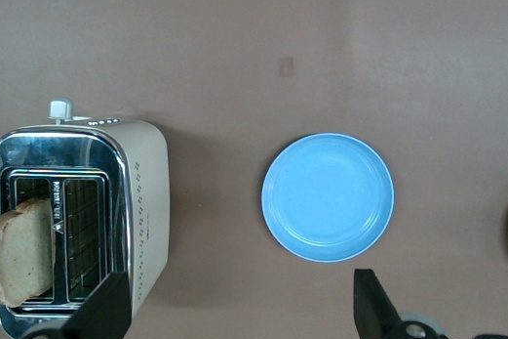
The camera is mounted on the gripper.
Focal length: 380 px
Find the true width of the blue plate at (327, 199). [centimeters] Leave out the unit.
19.7
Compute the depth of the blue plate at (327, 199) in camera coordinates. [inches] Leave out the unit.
23.0
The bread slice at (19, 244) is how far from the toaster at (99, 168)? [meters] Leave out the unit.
0.111
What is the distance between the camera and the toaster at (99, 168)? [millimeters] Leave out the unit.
397
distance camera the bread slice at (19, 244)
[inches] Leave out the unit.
15.2
